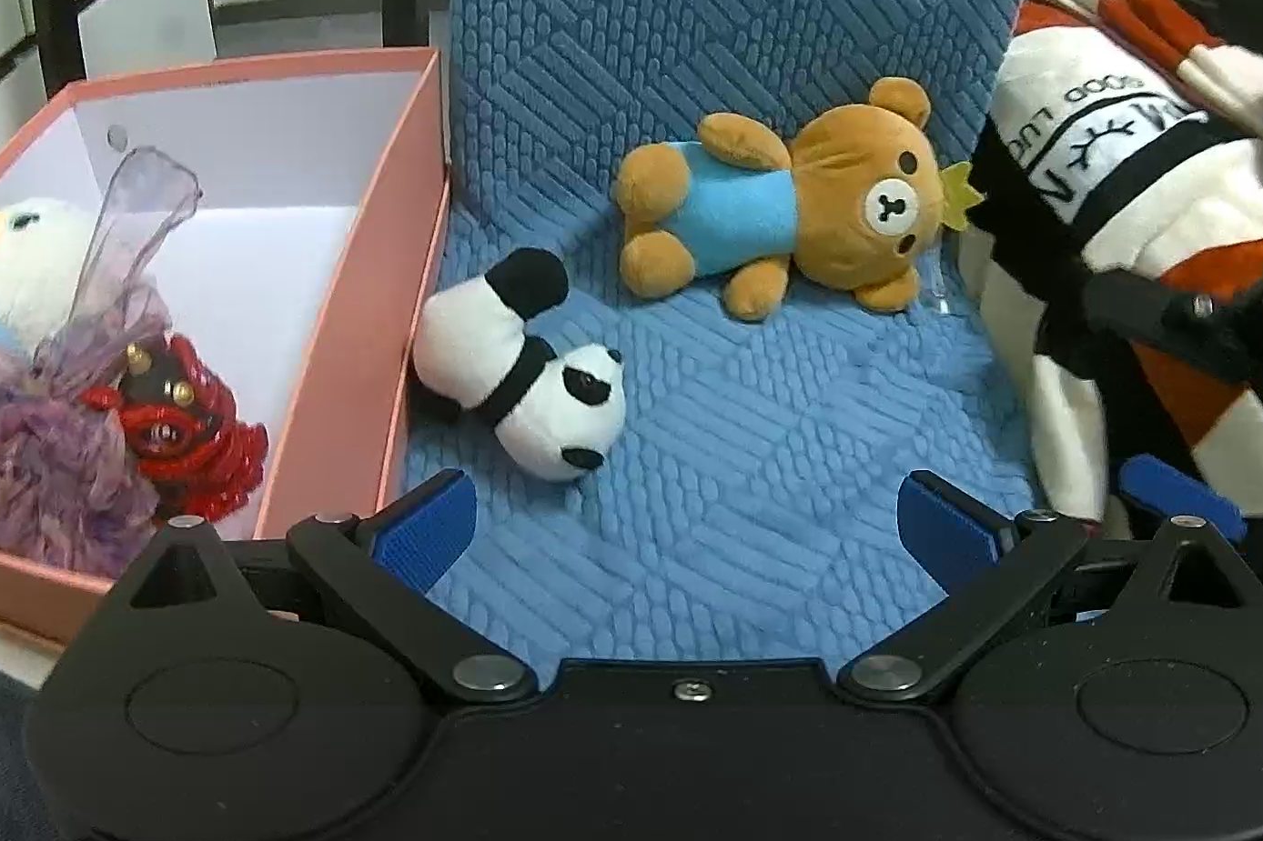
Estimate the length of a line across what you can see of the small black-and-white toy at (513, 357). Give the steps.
Real size ≈ 9.8 cm
Endpoints: (465, 281), (585, 473)
Size in pixels = √((585 − 465)² + (473 − 281)²) = 226 px
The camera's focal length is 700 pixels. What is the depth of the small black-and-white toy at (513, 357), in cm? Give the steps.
Distance from the camera = focal length × real size / size in pixels = 700 × 9.8 / 226 = 30.4 cm
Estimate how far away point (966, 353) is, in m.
0.423
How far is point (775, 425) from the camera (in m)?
0.363
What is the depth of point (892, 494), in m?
0.341
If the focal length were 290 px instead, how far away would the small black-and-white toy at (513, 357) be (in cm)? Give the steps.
Distance from the camera = focal length × real size / size in pixels = 290 × 9.8 / 226 = 12.6 cm
